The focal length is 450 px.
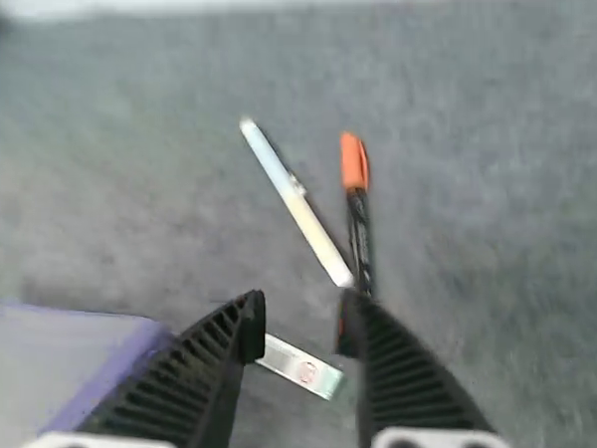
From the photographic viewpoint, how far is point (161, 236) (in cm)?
29.9

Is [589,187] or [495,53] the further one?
[495,53]

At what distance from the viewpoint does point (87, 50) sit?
40.0 cm

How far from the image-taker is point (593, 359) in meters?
0.22

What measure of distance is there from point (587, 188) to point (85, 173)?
0.34 metres

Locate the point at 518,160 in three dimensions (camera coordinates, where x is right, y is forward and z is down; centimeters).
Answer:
(13.7, 27.9, -3.9)

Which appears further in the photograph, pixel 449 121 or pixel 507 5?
pixel 507 5

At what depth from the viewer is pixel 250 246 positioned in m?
0.28

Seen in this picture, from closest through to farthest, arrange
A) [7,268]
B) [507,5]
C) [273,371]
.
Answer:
[273,371], [7,268], [507,5]

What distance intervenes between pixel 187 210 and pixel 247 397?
129 mm

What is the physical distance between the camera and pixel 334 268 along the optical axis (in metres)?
0.26

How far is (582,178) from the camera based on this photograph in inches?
10.51

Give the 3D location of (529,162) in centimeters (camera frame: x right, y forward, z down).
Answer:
(14.3, 27.7, -3.8)

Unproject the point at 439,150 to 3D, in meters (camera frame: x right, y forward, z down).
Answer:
(0.092, 0.293, -0.048)

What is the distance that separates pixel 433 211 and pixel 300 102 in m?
0.13

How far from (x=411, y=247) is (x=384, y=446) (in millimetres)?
200

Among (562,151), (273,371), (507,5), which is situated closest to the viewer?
(273,371)

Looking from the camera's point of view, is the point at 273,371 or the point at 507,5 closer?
the point at 273,371

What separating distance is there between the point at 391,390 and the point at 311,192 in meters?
0.21

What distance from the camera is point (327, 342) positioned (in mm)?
249

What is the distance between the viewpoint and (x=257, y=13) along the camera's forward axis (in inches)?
15.14

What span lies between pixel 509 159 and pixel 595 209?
0.06 metres

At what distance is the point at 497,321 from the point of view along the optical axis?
239mm
